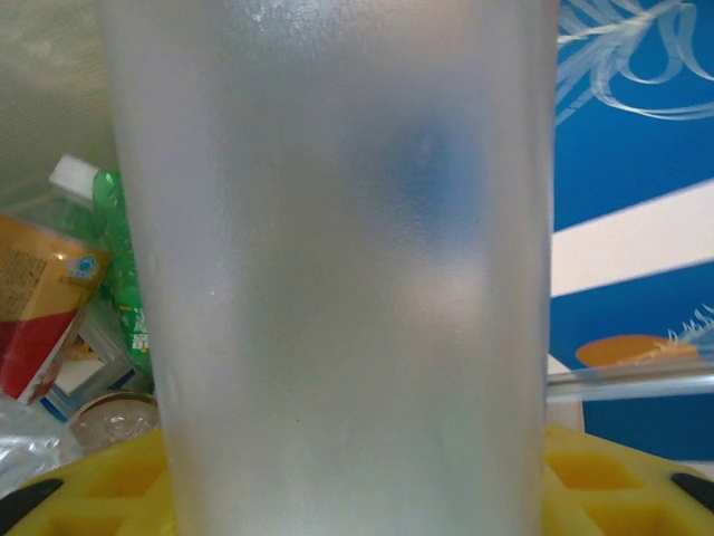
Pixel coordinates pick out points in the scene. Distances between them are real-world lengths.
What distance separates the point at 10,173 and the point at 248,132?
10.83 inches

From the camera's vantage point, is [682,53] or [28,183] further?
[682,53]

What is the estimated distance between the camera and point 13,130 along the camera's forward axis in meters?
0.243

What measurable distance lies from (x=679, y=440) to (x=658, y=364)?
0.363 feet

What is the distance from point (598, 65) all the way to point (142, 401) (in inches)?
14.26

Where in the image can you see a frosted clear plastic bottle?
(336, 268)

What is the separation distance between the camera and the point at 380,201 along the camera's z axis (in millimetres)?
56

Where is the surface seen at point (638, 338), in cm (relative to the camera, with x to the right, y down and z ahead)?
(40.8, 10.4, 63.0)

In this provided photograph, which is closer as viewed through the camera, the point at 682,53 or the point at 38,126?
the point at 38,126

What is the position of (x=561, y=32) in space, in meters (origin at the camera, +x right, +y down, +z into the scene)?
(0.139, -0.159, 0.296)

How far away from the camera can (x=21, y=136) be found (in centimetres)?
24.8

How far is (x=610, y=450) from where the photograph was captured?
0.213 feet

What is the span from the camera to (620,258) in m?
0.487

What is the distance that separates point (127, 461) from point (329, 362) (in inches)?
1.51

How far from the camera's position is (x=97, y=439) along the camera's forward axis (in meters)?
0.207

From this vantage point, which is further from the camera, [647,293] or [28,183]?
[647,293]

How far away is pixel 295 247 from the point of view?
0.185ft

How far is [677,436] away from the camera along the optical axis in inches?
25.51
